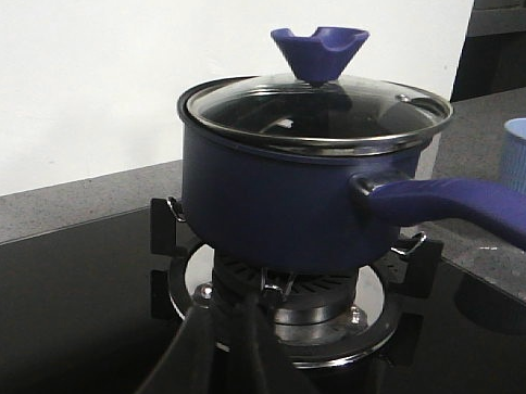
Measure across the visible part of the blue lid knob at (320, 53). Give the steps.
True span ≈ 3.3 cm
Edge pixels: (319, 26), (322, 84)
Apparent span = √((322 − 319)² + (84 − 26)²) = 58 px
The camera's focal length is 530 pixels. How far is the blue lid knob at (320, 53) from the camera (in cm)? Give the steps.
Distance from the camera = focal length × true span / apparent span = 530 × 3.3 / 58 = 30.2 cm
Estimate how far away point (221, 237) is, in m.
0.308
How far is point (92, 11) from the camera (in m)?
0.505
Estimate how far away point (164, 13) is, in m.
0.546
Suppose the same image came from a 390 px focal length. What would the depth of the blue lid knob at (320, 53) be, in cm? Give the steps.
Distance from the camera = focal length × true span / apparent span = 390 × 3.3 / 58 = 22.2 cm
